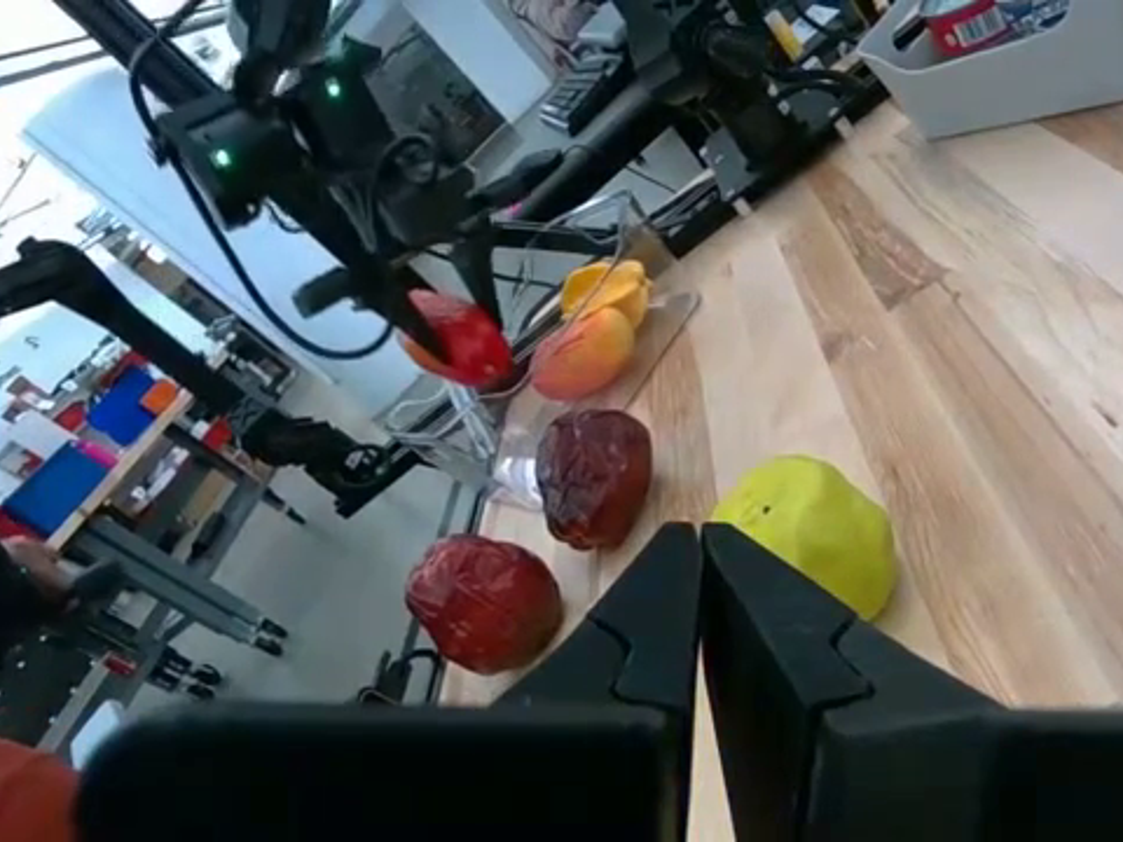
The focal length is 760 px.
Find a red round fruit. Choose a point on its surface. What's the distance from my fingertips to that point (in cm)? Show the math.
Where the fingertips would meet: at (699, 555), depth ≈ 10.9 cm
Red round fruit: at (480, 585), depth ≈ 42.5 cm
Forward = object depth - fingertip depth = 42.5 - 10.9 = 31.6 cm
Right of the fingertips ≈ -9.1 cm
Down from the fingertips ≈ 7.1 cm
Straight-line distance = √(forward² + right² + down²) = √(31.6² + (-9.1)² + 7.1²) = 33.6 cm
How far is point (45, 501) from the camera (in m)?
3.005
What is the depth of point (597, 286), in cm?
64.0
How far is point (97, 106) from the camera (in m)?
3.471
